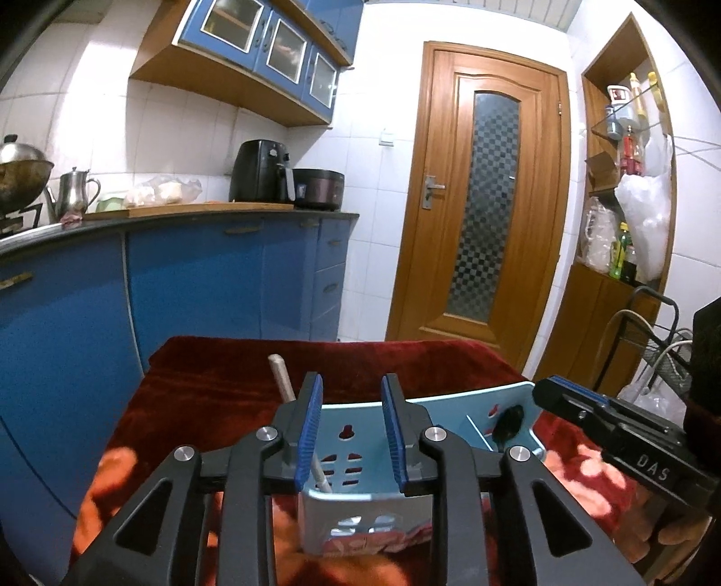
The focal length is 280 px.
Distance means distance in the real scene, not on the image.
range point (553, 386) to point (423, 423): 0.104 meters
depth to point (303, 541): 0.137 meters
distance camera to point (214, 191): 1.098 meters
